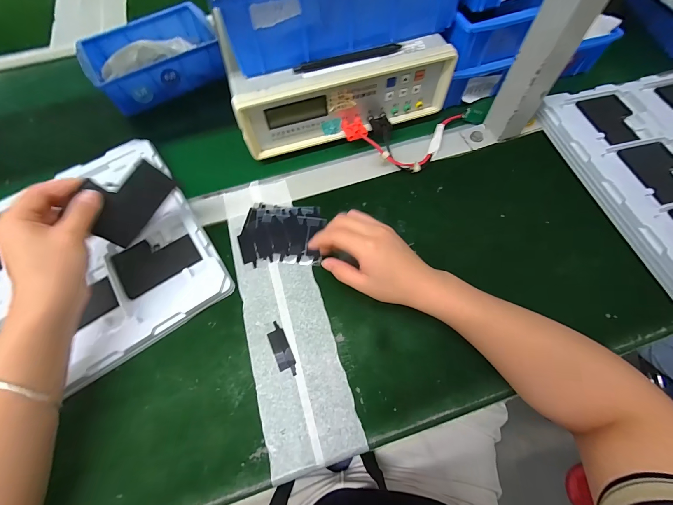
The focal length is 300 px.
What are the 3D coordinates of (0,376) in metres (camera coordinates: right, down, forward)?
(-0.255, 0.094, 0.228)

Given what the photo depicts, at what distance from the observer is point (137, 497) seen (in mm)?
275

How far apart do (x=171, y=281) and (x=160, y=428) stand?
152mm

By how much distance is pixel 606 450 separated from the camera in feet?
0.766

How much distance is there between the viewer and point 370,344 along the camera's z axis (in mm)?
324

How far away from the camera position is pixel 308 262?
1.216ft

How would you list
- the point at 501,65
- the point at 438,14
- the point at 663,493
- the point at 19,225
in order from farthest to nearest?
the point at 501,65, the point at 438,14, the point at 19,225, the point at 663,493

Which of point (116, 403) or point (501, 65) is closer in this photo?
point (116, 403)

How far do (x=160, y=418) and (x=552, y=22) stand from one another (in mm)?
567

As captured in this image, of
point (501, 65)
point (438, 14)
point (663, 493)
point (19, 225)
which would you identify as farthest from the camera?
point (501, 65)

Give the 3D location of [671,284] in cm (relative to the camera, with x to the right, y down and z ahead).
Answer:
(36.7, 3.5, 33.0)

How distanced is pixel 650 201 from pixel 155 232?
2.001 feet

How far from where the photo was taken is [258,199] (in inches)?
16.20

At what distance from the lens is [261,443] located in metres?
0.288

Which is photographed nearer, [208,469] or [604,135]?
[208,469]

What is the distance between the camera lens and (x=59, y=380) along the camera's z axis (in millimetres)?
262

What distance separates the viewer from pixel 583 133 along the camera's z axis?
41.5 cm

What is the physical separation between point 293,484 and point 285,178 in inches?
18.82

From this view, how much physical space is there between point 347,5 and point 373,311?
0.338 metres

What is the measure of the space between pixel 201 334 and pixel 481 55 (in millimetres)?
498

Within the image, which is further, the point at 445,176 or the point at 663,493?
the point at 445,176

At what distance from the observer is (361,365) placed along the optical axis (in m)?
0.316

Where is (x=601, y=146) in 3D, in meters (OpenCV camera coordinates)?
(0.358, -0.144, 0.407)
